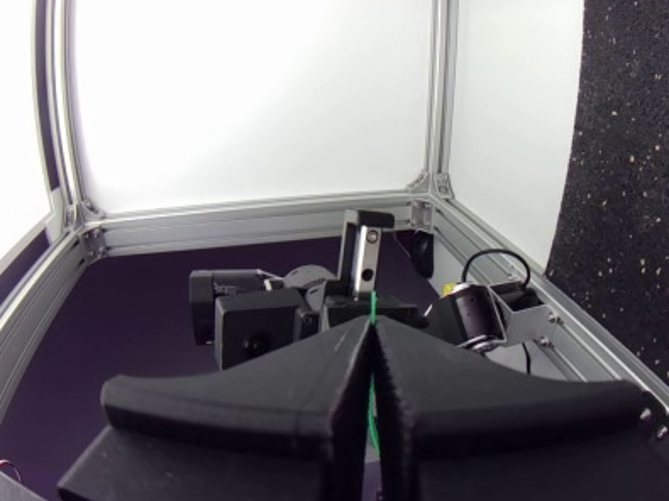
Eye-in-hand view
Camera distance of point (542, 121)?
about 442 mm
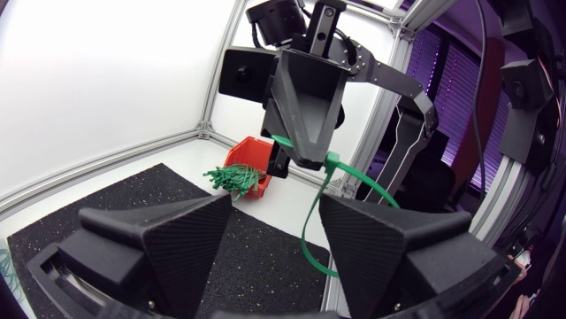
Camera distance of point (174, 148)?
about 756 mm
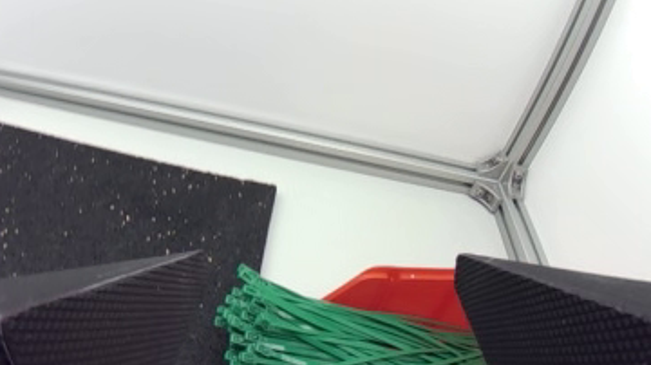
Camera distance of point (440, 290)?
about 369 mm
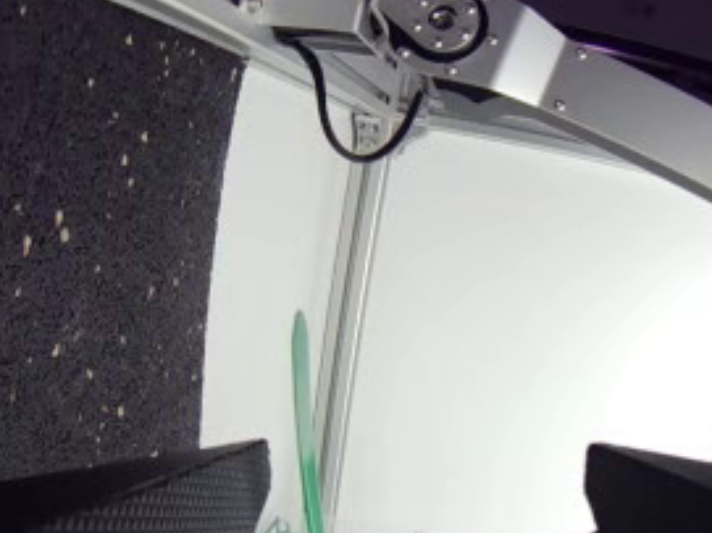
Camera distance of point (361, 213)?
about 706 mm
